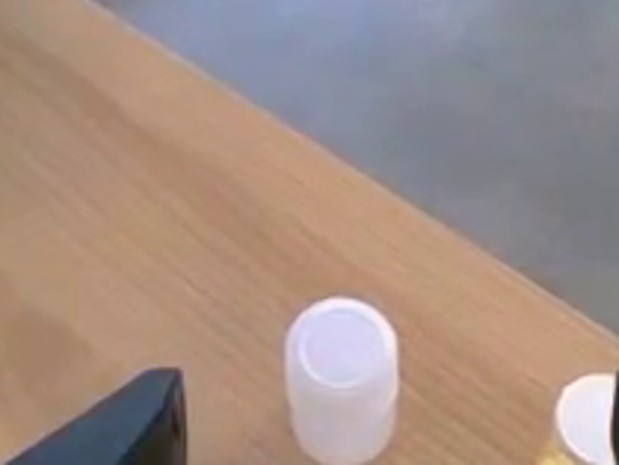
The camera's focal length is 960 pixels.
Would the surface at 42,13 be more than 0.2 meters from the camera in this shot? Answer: yep
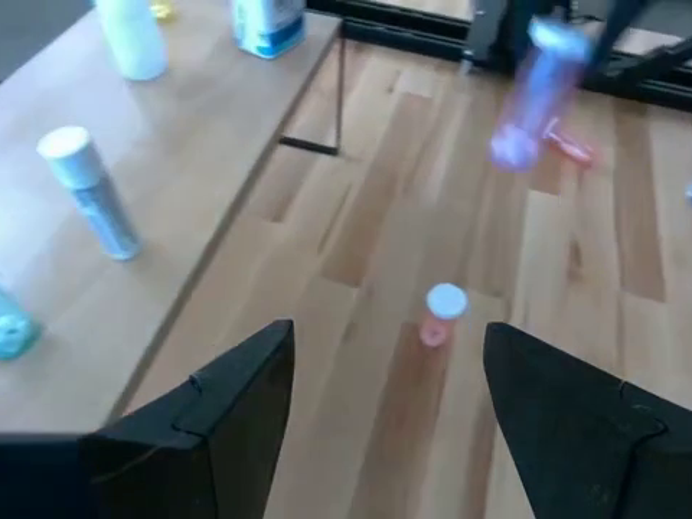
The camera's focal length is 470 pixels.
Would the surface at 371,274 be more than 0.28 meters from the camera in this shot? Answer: yep
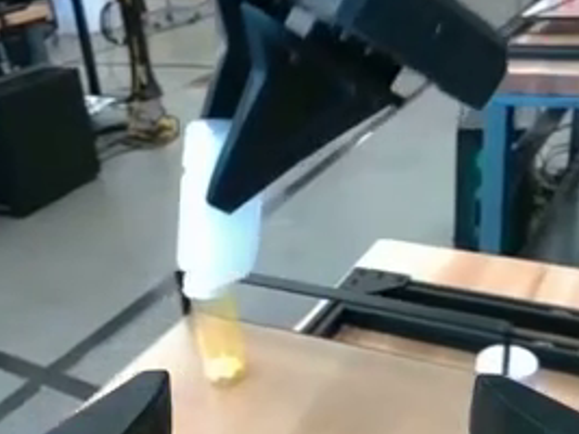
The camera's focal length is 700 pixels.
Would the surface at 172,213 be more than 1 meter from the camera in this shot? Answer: yep
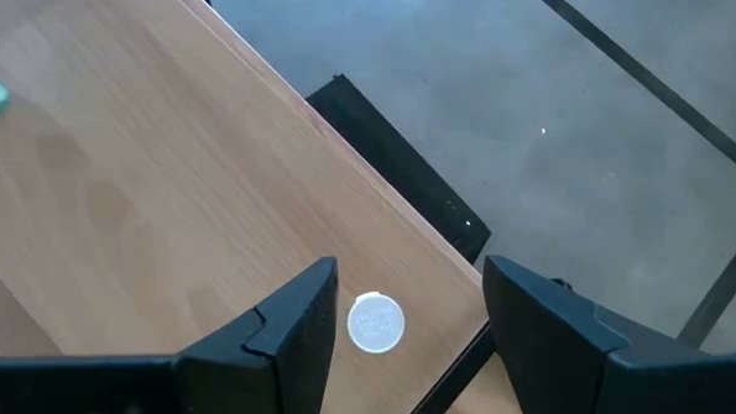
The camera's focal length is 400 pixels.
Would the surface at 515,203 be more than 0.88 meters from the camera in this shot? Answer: yep
